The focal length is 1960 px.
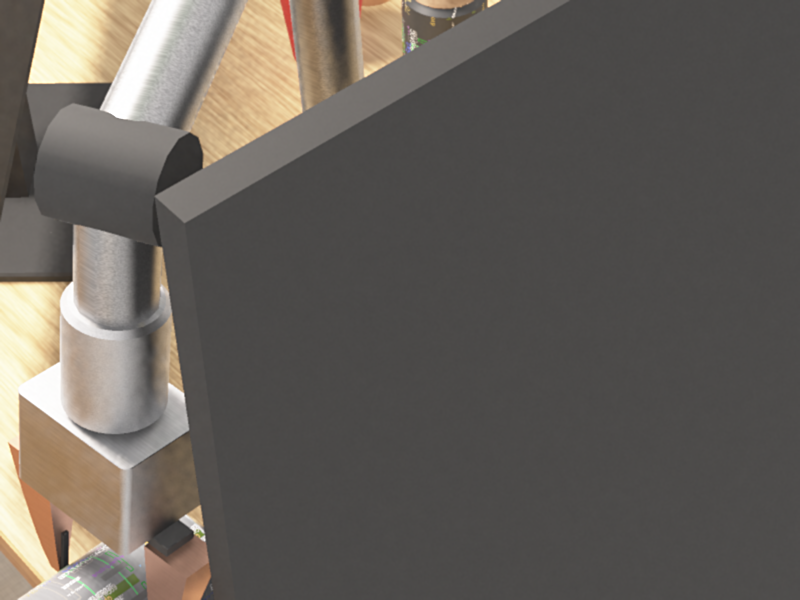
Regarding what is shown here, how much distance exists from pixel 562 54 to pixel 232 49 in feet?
2.678

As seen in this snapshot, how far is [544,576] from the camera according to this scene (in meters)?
1.174

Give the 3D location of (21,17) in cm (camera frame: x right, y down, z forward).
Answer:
(-27.9, -20.8, 144.6)

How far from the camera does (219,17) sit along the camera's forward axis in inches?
35.28

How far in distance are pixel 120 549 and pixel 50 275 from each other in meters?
0.552

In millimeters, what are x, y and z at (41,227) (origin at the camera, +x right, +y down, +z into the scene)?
(-273, -55, 1495)

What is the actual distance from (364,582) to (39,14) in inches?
26.25

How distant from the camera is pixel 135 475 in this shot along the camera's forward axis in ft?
3.002

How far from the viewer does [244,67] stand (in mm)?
1634

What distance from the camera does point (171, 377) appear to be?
1.403 meters

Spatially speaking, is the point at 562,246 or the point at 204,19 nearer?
the point at 204,19

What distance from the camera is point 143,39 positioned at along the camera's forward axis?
881 millimetres

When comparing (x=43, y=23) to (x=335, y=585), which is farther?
(x=43, y=23)

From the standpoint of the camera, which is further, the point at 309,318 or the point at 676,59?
the point at 676,59

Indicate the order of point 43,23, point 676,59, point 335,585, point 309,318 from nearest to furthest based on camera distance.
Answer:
1. point 309,318
2. point 676,59
3. point 335,585
4. point 43,23

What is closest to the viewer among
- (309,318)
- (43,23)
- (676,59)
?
(309,318)

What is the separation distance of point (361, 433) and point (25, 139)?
657 millimetres

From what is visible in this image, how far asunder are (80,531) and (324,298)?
517 millimetres

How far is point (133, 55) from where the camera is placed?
0.877 m

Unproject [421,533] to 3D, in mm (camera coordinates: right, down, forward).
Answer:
(11, 124, 1037)

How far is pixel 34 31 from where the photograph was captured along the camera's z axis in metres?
1.494

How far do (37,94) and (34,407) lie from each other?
709 millimetres

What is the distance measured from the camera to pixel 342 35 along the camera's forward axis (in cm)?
112.0
